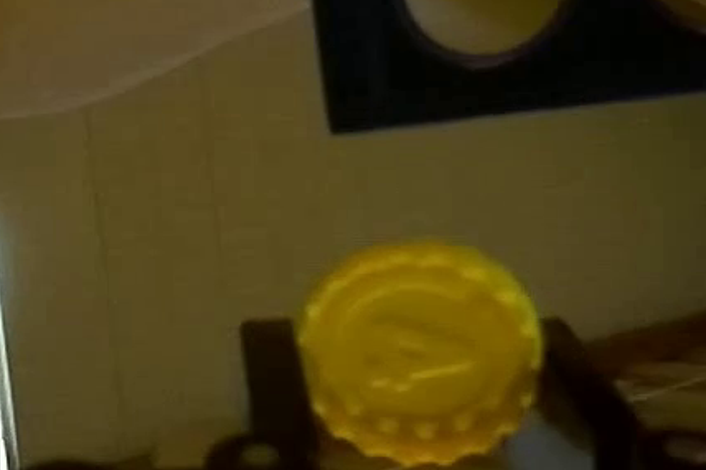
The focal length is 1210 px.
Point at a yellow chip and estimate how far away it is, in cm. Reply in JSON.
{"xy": [419, 333], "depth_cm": 16.5}
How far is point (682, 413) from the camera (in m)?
1.524
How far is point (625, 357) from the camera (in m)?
1.770
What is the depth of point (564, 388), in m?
0.145
